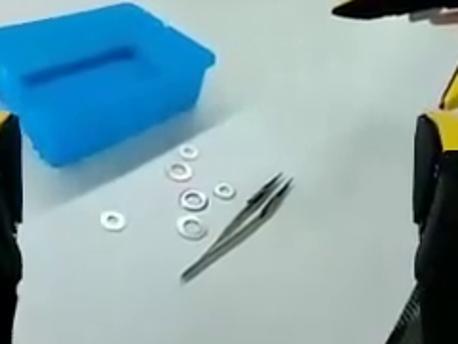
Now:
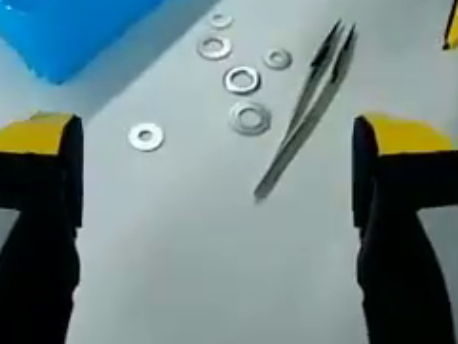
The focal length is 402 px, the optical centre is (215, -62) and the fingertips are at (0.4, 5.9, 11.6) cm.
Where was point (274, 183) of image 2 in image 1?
[198, 273]
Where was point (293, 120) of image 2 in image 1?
[222, 236]
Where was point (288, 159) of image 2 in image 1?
[212, 260]
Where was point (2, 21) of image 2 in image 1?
[20, 106]
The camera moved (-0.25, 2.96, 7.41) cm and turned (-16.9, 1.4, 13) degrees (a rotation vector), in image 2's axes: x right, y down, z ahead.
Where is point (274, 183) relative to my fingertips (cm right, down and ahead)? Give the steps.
Same point in image 1: (198, 273)
Lens distortion: too large to triangulate
Depth: about 14.8 cm
Right of the camera: about 2.5 cm
Down from the camera: about 10.5 cm
From the fingertips = (right, down, depth) - fingertips = (2.5, 10.5, 14.8) - (0.4, 5.9, 11.6) = (2.1, 4.6, 3.2) cm
Is that point where the fingertips would close? no
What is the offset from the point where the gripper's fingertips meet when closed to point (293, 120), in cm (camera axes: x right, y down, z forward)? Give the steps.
Same point in image 1: (222, 236)
Lens distortion: too large to triangulate
Depth: about 17.8 cm
Right of the camera: about 3.8 cm
Down from the camera: about 8.8 cm
From the fingertips = (right, down, depth) - fingertips = (3.8, 8.8, 17.8) - (0.4, 5.9, 11.6) = (3.4, 2.9, 6.2) cm
Is that point where the fingertips would close? no
